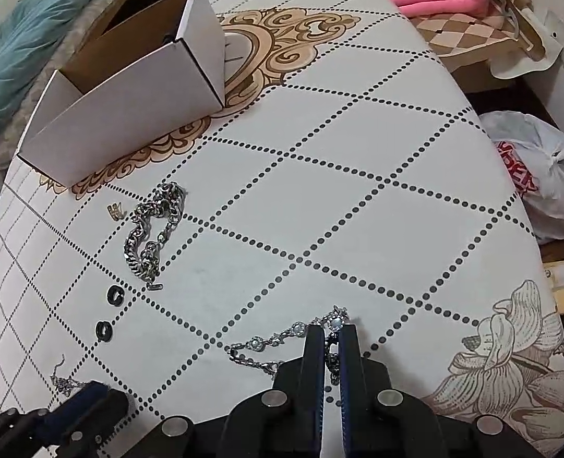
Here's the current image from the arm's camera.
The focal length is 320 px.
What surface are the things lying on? They lie on a white covering with a dotted diamond pattern and brown floral decoration.
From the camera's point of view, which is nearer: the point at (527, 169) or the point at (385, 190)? Going with the point at (385, 190).
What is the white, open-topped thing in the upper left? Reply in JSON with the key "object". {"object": "box"}
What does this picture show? A black gripper reaches over a patterned white surface with silver chains, two small black rings and an open white box on it.
